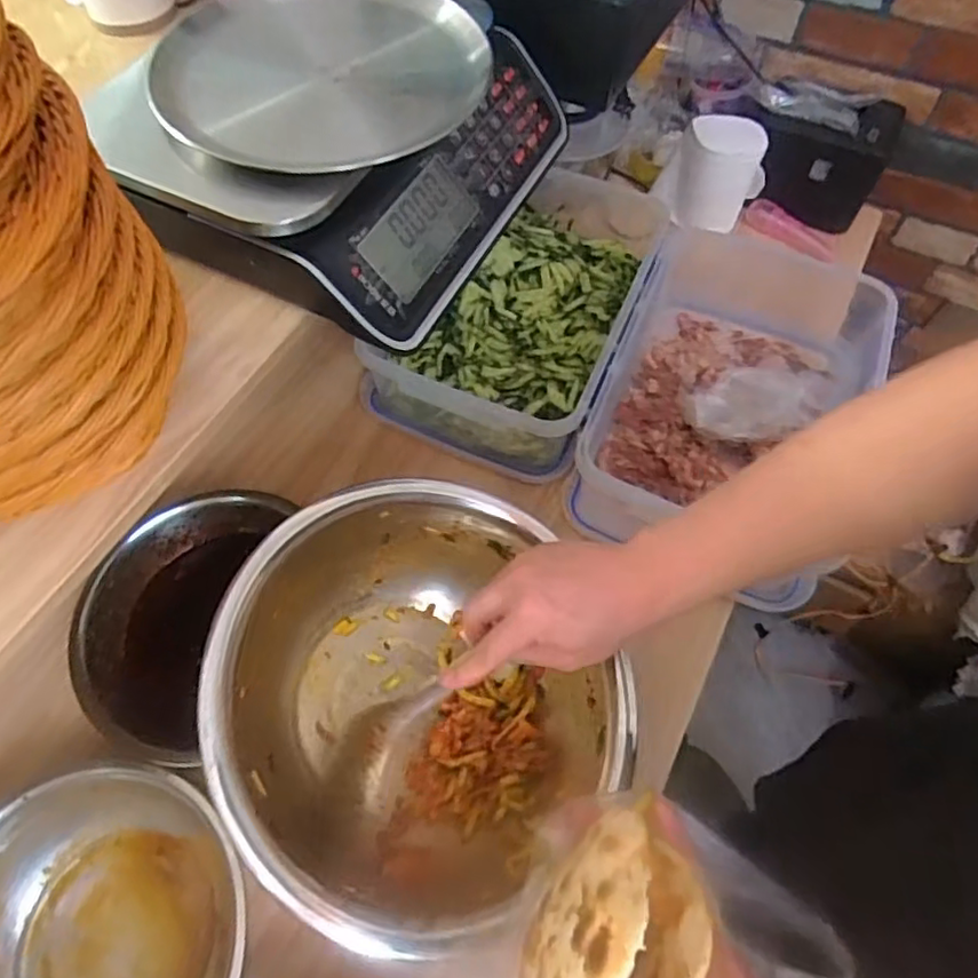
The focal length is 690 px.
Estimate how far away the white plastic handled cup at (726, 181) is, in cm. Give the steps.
Edge pixels: (720, 114), (720, 233)
Actual span ≈ 15.4 cm
Apparent span = 233 - 114 = 119 px
Distance = focal length · actual span / apparent span = 690 · 15.4 / 119 = 89.3 cm
